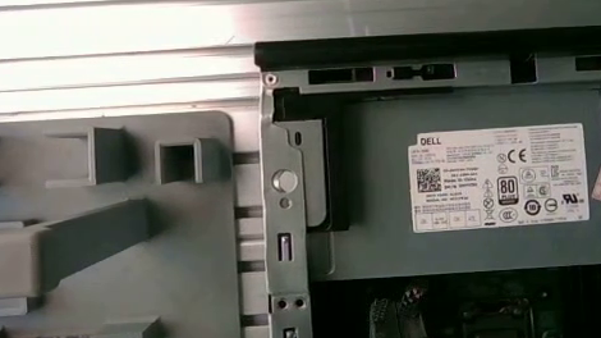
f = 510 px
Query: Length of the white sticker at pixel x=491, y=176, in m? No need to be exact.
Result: 0.08m.
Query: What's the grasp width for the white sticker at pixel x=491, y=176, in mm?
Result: 42mm.
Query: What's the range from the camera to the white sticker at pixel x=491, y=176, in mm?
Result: 219mm.
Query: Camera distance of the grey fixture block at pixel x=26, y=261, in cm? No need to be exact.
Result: 23cm.
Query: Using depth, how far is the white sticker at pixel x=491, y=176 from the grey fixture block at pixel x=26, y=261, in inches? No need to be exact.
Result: 8in.
